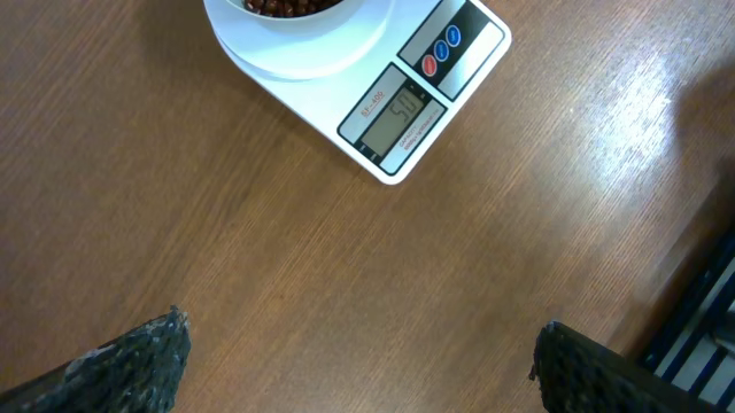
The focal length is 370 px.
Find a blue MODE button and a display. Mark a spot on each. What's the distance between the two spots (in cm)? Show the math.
Blue MODE button: at (453, 30), depth: about 28.1 cm
Display: at (404, 108), depth: about 28.1 cm
Difference across the image: about 7.0 cm
Depth difference = 28.1 - 28.1 = 0.0 cm
Distance = sqrt(difference across the image^2 + depth difference^2) = sqrt(7.0^2 + 0.0^2) = 7.0 cm
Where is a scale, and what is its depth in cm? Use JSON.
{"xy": [376, 64], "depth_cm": 27.9}
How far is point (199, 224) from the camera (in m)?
0.30
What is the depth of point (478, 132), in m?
0.30
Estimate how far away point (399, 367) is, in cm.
29.0
